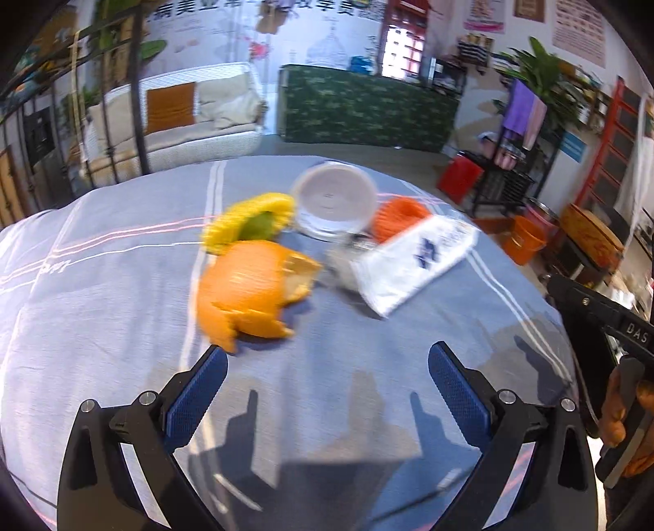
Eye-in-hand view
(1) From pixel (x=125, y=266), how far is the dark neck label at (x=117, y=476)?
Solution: dark neck label not visible
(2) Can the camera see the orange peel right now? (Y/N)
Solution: Y
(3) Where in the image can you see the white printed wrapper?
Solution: (x=413, y=262)
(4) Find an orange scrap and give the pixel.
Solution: (x=399, y=219)
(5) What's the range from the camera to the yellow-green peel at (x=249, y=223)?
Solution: 228 millimetres
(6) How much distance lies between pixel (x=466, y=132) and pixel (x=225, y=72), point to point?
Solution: 2484 millimetres
